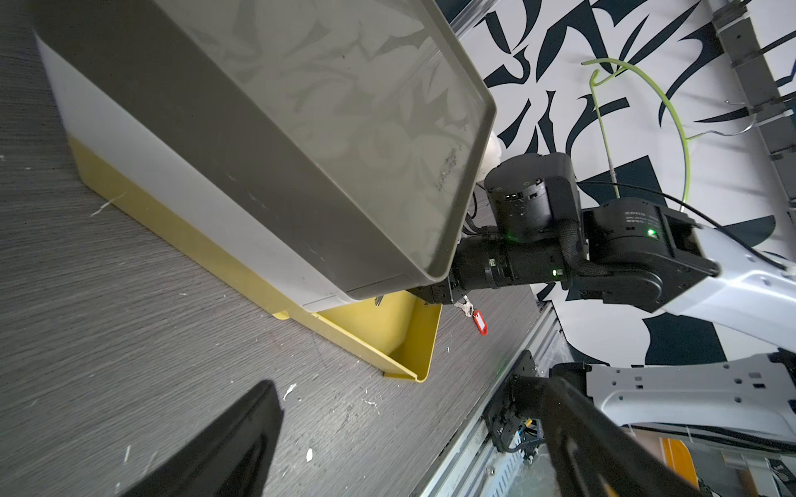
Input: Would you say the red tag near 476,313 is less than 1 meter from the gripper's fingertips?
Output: yep
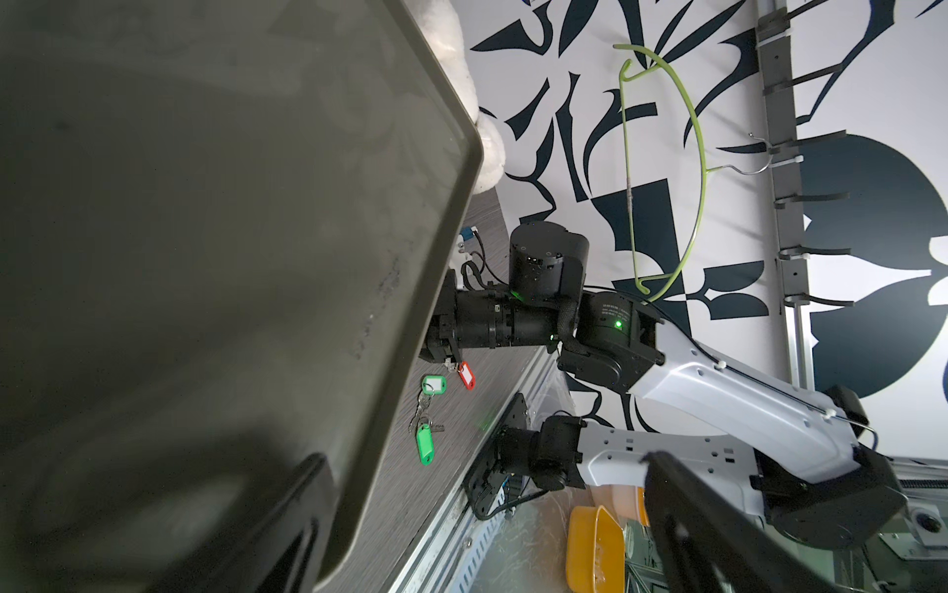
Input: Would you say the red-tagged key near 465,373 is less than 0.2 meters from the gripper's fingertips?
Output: nope
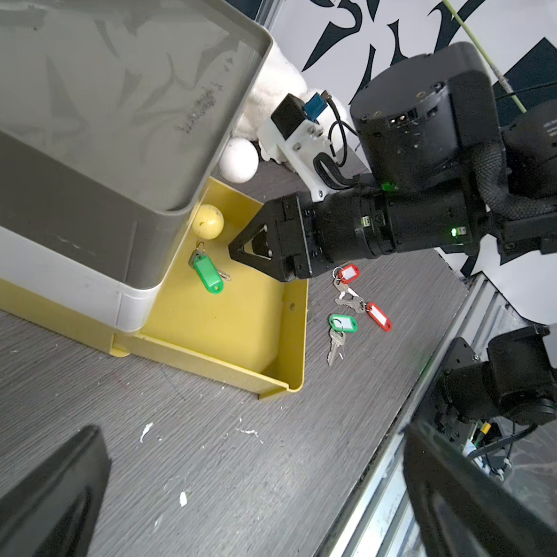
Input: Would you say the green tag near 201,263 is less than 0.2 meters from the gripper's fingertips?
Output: nope
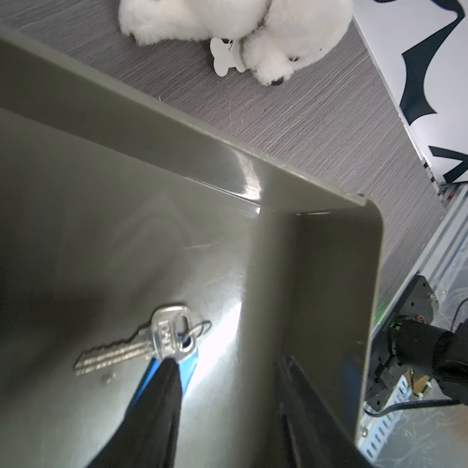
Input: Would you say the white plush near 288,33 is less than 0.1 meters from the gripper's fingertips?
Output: nope
